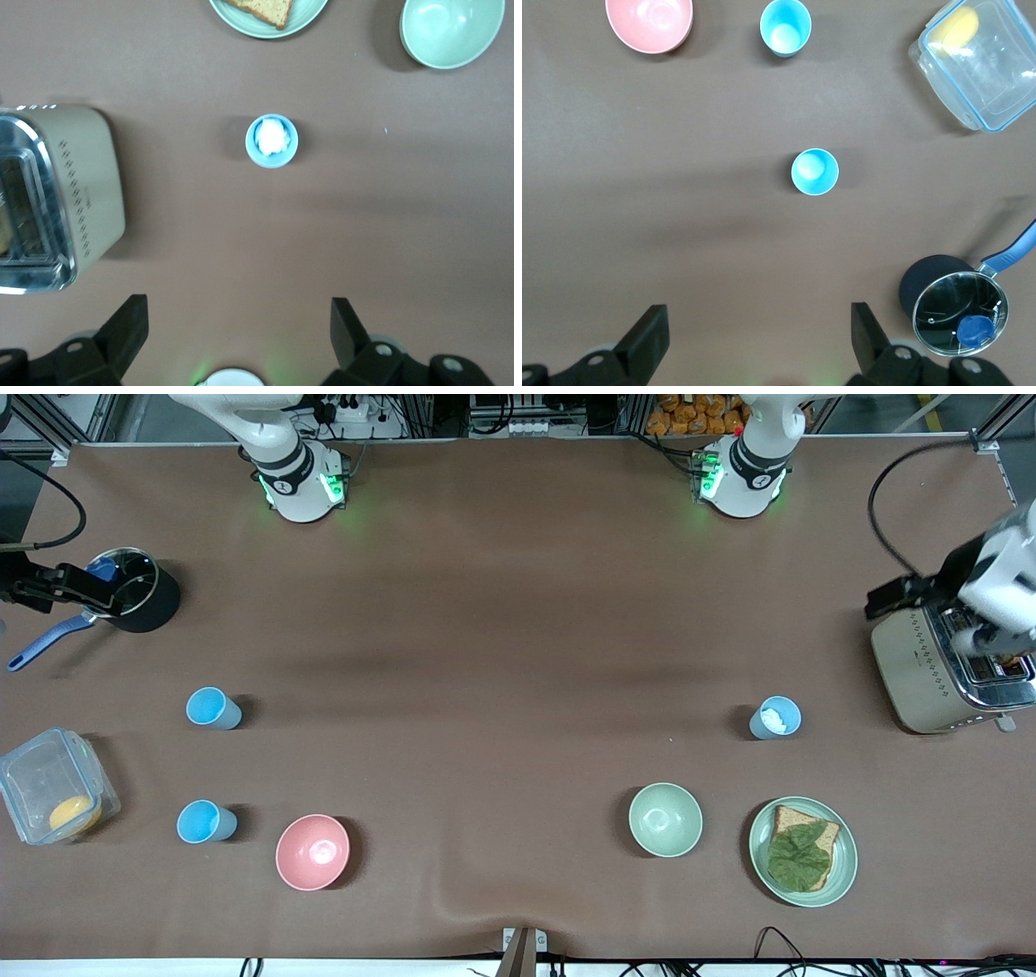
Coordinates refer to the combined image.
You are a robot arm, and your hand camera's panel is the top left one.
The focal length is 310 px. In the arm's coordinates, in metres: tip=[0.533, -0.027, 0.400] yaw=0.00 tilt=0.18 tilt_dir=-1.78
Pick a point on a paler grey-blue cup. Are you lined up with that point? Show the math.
Paler grey-blue cup: pixel (271, 140)
Going straight down, the gripper lands at: (262, 171)
Gap right in the picture ≈ 0.018 m
Gap up in the picture ≈ 0.057 m
Picture right, in the arm's axes = (cos(yaw), sin(yaw)) = (cos(0.00), sin(0.00)) = (1.000, 0.000)
Picture up, in the arm's axes = (-sin(yaw), cos(yaw)) = (0.000, 1.000)
Move = gap right · picture right + gap up · picture up = 0.018 · (1.000, 0.000) + 0.057 · (0.000, 1.000) = (0.018, 0.057) m
Goal = tip + move = (0.533, -0.027) + (0.018, 0.057) = (0.551, 0.030) m
Distance to move = √(0.018² + 0.057²) = 0.060 m
Lined up (within 0.02 m)? 0.060 ≥ 0.02, so no
